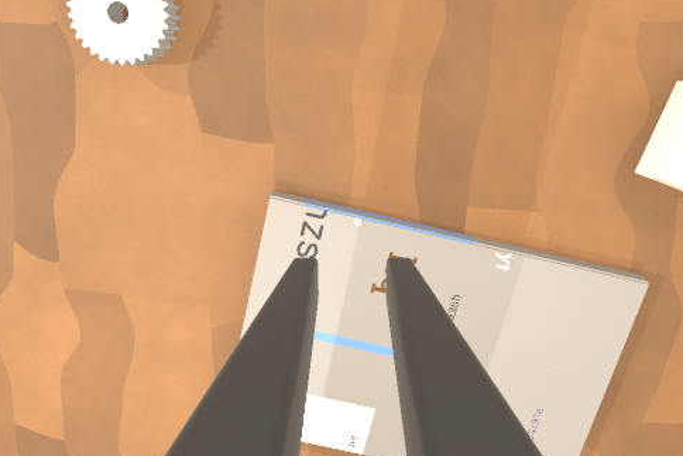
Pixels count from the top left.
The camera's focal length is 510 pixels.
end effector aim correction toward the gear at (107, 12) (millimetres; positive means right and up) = -98, +67
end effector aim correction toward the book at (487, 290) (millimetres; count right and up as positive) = +62, -54
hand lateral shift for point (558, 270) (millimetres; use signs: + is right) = +93
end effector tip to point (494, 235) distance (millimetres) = 135
